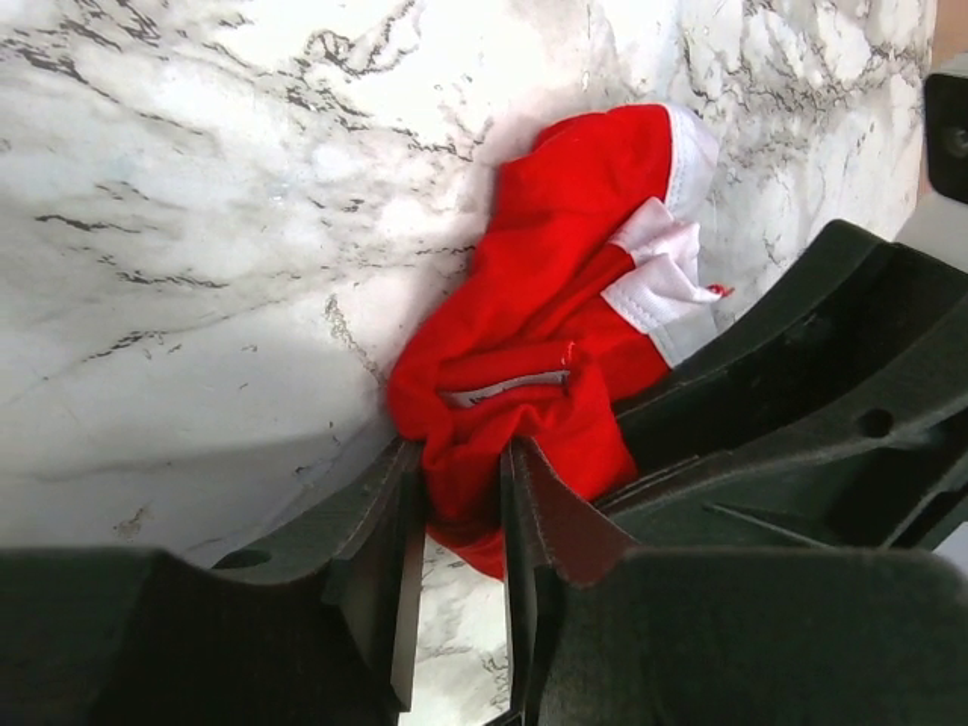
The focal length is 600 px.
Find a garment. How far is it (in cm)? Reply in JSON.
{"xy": [580, 306], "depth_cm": 15.5}
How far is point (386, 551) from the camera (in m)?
0.094
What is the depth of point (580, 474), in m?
0.154
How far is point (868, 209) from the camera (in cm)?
36.7
